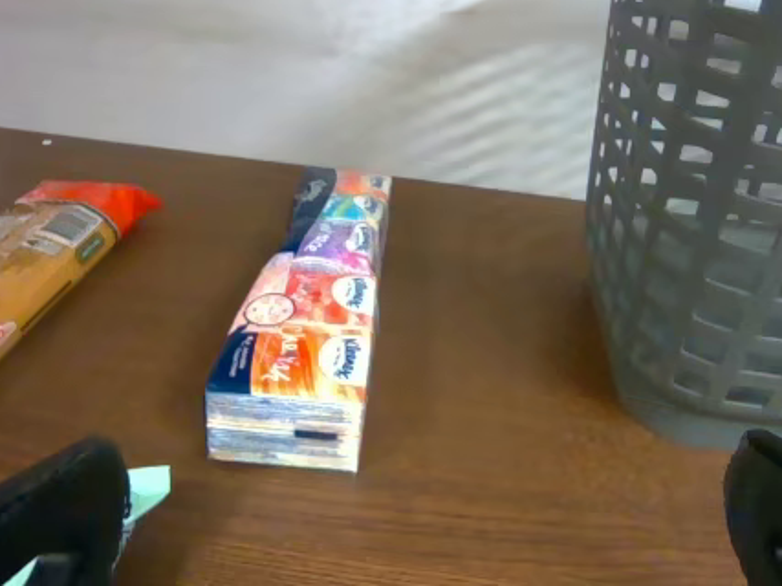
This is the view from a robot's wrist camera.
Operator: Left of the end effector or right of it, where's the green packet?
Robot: left
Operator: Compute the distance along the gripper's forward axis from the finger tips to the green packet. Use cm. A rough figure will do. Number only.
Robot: 11
